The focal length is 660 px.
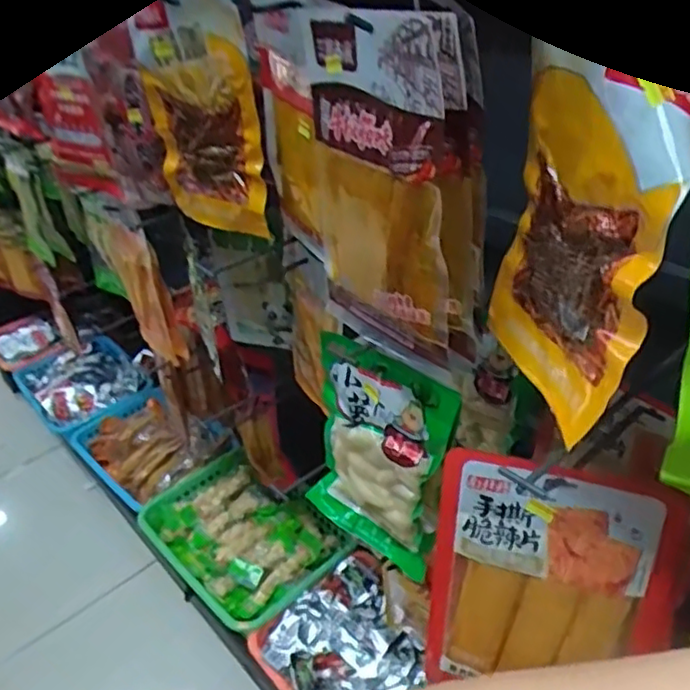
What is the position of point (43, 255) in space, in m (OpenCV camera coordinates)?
(-0.607, -0.180, 1.329)

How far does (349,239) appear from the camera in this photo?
562 mm

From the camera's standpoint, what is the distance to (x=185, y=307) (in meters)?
1.14

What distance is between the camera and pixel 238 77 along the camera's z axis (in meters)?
0.62

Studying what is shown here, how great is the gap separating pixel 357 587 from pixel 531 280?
90.2 centimetres

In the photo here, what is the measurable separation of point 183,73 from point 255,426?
0.66m

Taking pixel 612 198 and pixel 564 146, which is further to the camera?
pixel 564 146

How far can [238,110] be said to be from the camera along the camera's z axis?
649 millimetres

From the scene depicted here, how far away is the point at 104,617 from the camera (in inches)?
61.73

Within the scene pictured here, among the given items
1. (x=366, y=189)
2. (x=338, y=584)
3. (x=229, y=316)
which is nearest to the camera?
(x=366, y=189)

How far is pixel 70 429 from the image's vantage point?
1646mm

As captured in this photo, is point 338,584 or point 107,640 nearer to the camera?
point 338,584

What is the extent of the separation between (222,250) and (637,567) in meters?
0.67

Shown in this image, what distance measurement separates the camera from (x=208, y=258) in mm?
930

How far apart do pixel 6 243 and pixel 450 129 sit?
1.44 m

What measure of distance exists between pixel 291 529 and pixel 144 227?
714 mm

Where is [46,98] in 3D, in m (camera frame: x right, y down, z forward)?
(-0.399, -0.329, 0.881)

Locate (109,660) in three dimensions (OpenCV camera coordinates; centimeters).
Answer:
(-57.3, 76.7, 160.6)

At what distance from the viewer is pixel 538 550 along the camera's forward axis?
0.53 m

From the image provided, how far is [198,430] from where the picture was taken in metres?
1.47

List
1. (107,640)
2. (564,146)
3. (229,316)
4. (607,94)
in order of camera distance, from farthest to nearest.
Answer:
(107,640), (229,316), (564,146), (607,94)

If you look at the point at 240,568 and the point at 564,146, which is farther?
the point at 240,568

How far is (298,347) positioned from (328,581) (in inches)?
20.85
